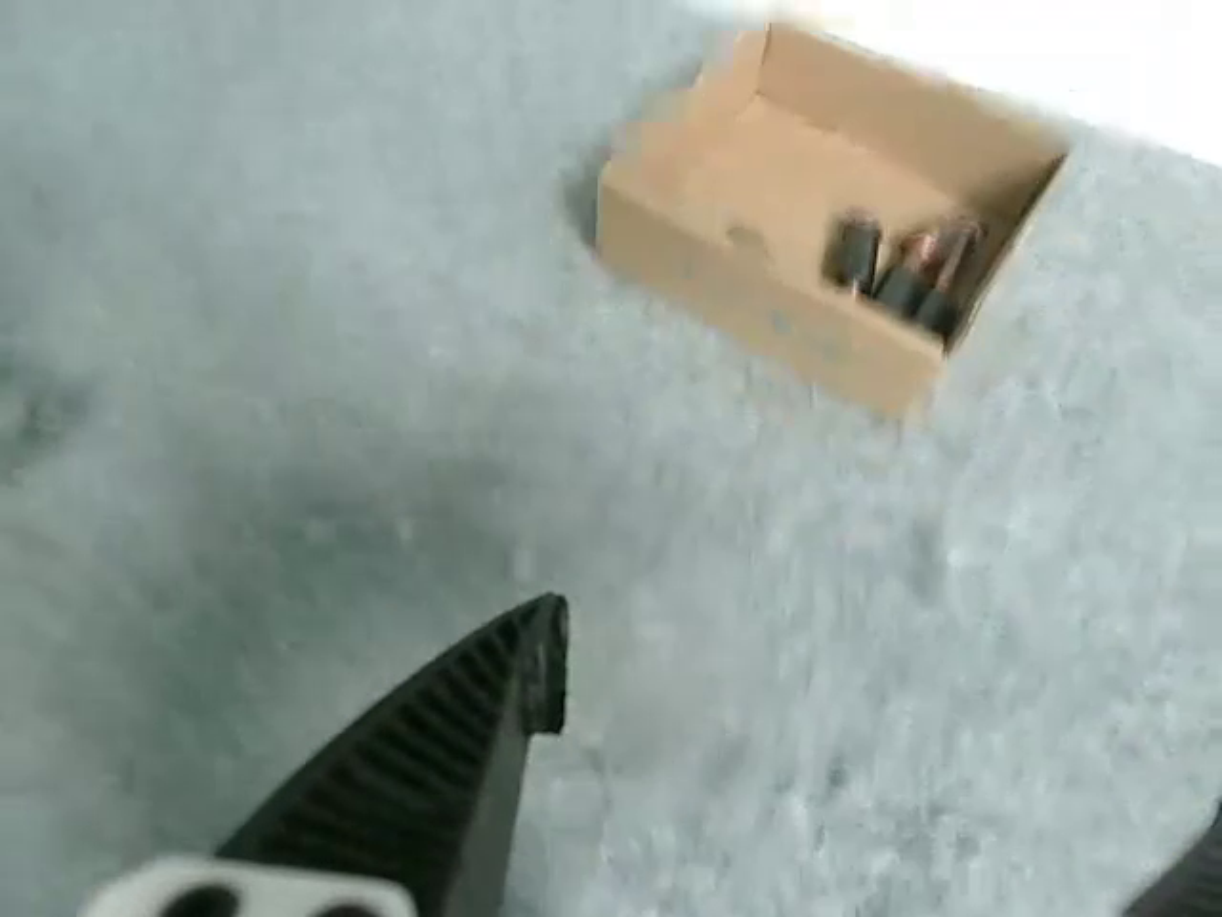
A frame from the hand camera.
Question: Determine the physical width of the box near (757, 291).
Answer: 6.4 inches

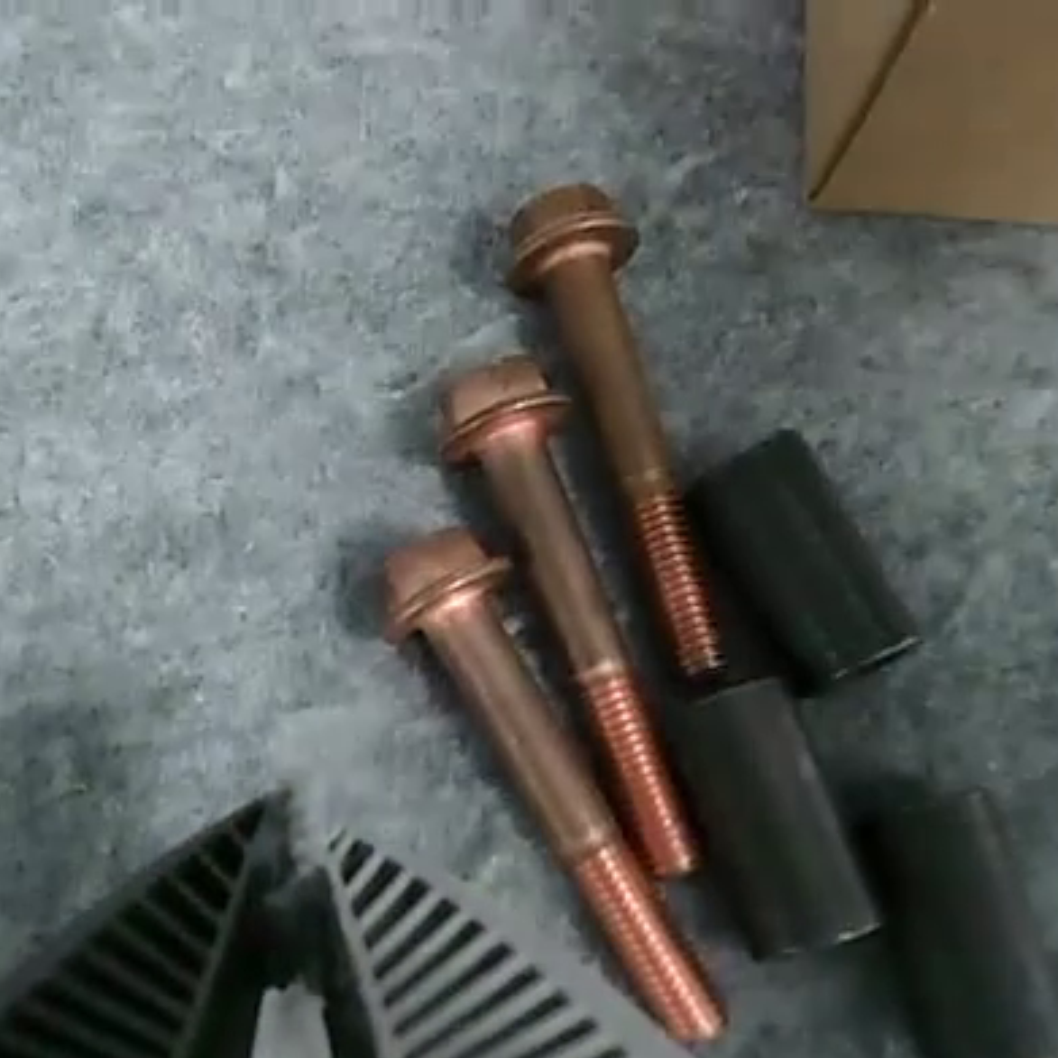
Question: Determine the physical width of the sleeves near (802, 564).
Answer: 0.7 inches

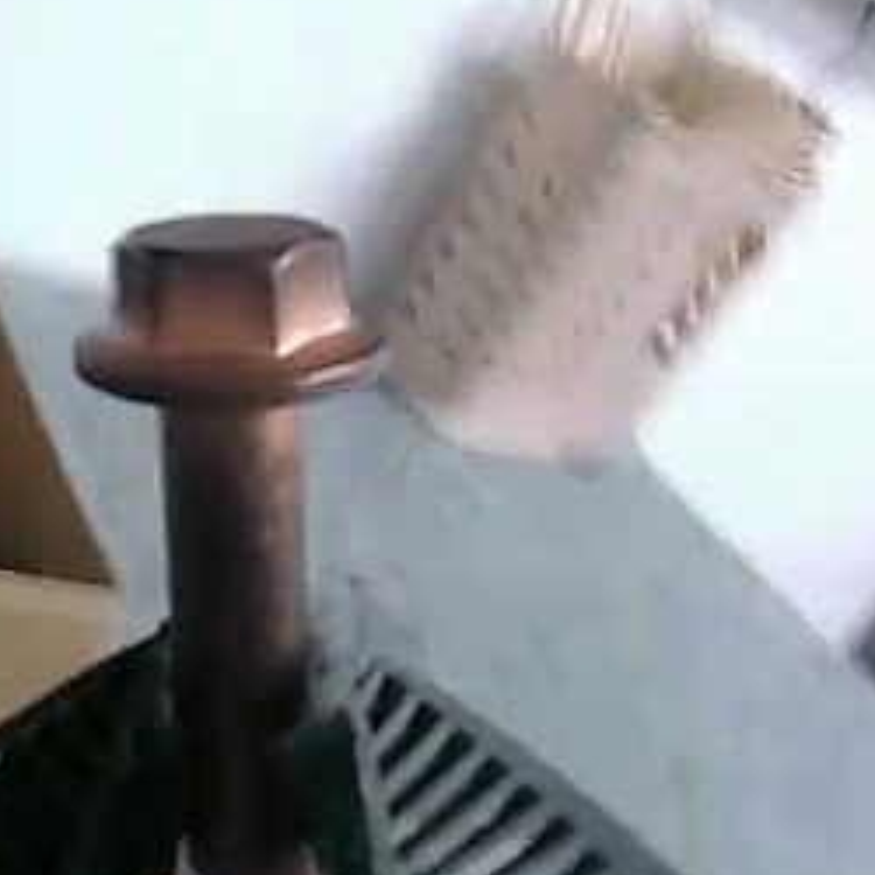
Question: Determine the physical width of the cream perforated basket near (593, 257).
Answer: 4.6 inches

